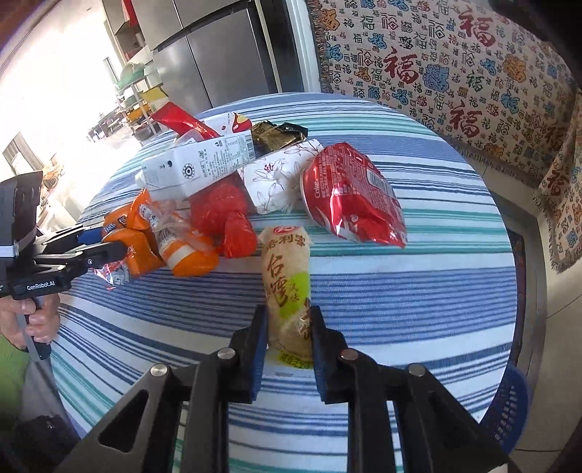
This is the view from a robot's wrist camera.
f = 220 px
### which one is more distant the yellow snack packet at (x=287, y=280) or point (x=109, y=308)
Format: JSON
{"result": "point (x=109, y=308)"}

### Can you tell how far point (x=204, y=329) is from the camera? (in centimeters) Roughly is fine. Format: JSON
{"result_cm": 15}

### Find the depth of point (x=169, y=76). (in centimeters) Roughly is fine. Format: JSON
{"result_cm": 86}

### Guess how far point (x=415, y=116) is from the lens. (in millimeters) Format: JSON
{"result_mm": 575}

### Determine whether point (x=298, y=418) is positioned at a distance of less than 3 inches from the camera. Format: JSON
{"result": false}

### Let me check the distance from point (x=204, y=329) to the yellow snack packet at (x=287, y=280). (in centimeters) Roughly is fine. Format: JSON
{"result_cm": 9}

